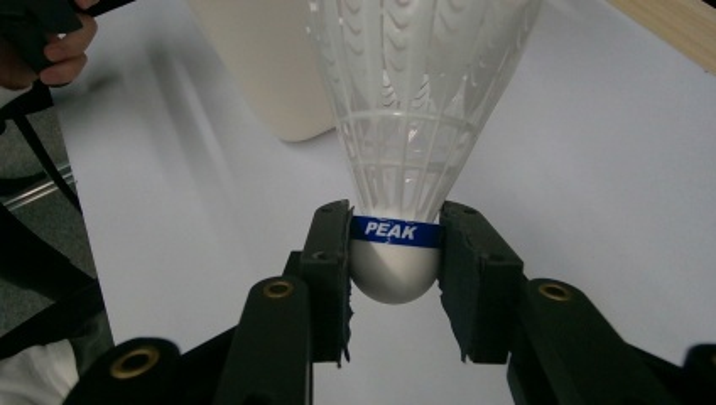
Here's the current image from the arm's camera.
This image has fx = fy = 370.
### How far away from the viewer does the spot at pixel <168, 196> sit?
approximately 29.8 centimetres

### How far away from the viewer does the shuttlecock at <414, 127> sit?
approximately 7.1 centimetres

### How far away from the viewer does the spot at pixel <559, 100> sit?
approximately 29.7 centimetres

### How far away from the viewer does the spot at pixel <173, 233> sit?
approximately 28.4 centimetres

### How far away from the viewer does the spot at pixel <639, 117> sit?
approximately 28.3 centimetres

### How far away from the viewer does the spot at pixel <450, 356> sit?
approximately 23.0 centimetres

